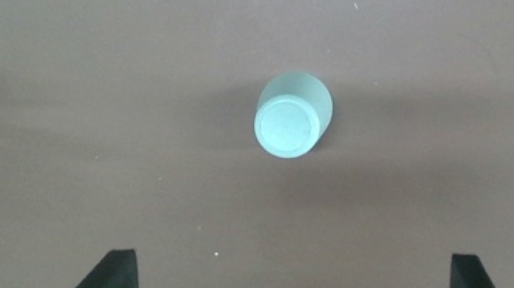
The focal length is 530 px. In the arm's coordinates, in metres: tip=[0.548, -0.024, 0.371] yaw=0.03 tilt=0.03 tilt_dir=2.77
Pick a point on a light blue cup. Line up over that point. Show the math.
Light blue cup: pixel (293, 118)
Going straight down, the gripper lands at: (328, 94)
Error right in the image ≈ -0.028 m
Error up in the image ≈ -0.010 m
Image right, in the arm's axes = (cos(yaw), sin(yaw)) = (cos(0.03), sin(0.03)) = (1.000, 0.030)
Image up, in the arm's axes = (-sin(yaw), cos(yaw)) = (-0.030, 1.000)
Move = error right * image right + error up * image up = -0.028 * (1.000, 0.030) + (-0.010) * (-0.030, 1.000) = (-0.028, -0.011) m
Target = tip + move = (0.548, -0.024) + (-0.028, -0.011) = (0.520, -0.035) m
Length of the move = sqrt((-0.028)^2 + (-0.011)^2) = 0.030 m
Lined up already (within 0.02 m)? 0.030 >= 0.02, so no
